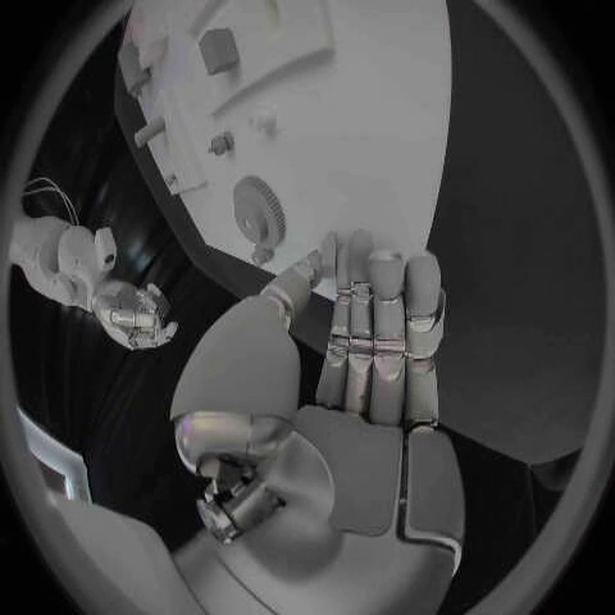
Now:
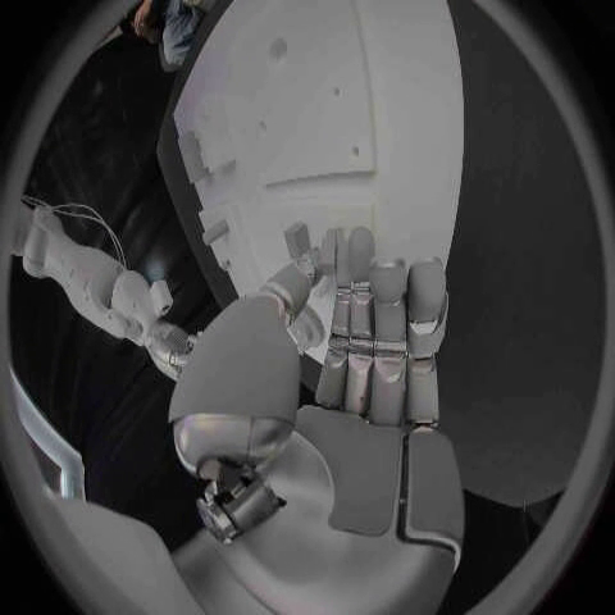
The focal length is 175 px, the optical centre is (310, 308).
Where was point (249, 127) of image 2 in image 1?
out of view
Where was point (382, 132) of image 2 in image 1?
out of view
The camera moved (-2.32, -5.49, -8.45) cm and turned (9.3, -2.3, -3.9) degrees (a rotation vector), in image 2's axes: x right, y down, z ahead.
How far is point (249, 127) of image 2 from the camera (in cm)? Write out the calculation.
In image 1: out of view, so can't triangulate
Estimated depth ≈ 12.0 cm
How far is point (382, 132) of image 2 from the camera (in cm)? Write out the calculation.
In image 1: out of view, so can't triangulate
Estimated depth ≈ 7.7 cm
